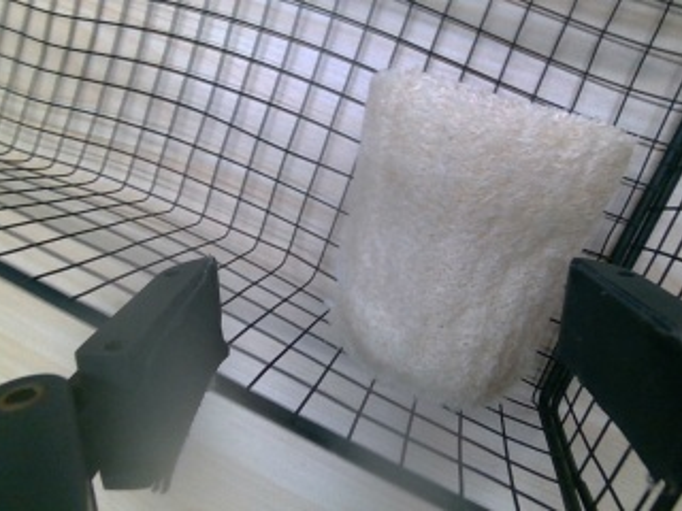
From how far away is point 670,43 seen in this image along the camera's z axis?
140 millimetres

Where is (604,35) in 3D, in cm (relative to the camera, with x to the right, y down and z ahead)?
(8.4, -7.0, 14.5)

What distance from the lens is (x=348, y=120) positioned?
0.171 m

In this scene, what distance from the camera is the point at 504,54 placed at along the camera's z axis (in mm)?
154

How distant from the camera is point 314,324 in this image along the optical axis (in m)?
0.185

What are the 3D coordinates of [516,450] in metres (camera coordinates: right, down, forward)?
(0.064, 0.071, 0.167)

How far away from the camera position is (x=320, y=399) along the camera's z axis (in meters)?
0.188

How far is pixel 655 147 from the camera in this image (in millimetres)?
144

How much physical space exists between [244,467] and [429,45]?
0.609 feet

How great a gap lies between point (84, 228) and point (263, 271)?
91mm

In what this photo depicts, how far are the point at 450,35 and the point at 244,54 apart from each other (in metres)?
0.079

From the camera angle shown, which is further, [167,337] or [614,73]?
[614,73]

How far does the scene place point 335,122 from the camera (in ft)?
0.566

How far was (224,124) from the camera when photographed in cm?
18.6

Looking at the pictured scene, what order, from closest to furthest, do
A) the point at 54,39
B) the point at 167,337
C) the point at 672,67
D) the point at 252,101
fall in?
the point at 167,337 → the point at 672,67 → the point at 252,101 → the point at 54,39

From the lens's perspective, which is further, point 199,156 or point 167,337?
point 199,156

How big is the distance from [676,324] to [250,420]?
16.9cm

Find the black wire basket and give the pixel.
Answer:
(111, 128)
